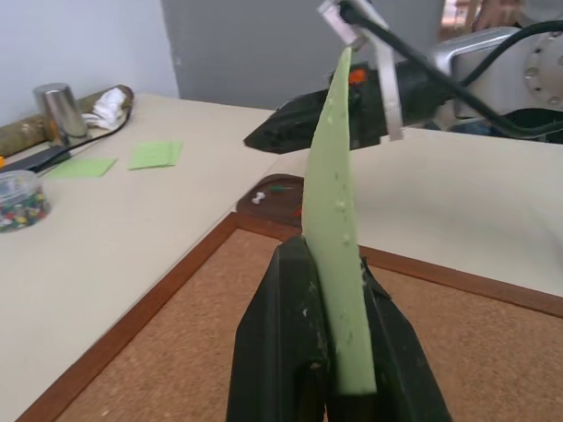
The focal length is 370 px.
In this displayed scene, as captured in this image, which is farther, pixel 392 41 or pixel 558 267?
pixel 558 267

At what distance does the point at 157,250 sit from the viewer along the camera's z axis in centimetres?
32.7

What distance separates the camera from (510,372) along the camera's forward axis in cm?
20.4

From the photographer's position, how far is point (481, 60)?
0.236 m

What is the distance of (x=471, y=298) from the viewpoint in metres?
0.251

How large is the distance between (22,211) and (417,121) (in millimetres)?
383

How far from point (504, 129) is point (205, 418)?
250 millimetres

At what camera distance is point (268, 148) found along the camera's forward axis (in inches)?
12.70

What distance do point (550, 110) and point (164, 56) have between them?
836 millimetres

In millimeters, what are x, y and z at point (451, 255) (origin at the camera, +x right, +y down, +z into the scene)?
(143, 38, 304)

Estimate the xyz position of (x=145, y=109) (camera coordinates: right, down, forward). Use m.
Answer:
(-0.259, -0.194, 0.688)

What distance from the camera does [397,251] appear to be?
310mm

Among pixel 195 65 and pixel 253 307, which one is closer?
pixel 253 307

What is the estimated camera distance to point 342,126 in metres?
0.071

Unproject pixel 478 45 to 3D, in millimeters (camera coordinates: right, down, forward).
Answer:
(130, -109, 239)

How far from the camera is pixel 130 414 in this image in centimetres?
19.4

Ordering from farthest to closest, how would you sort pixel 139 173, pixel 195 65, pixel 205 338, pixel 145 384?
pixel 195 65, pixel 139 173, pixel 205 338, pixel 145 384

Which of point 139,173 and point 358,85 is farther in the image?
point 139,173

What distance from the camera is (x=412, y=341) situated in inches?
2.52

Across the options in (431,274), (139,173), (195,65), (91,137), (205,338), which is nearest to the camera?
(205,338)

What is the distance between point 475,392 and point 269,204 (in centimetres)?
23.1

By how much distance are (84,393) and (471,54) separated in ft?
1.043

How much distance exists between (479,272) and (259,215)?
19.2 cm
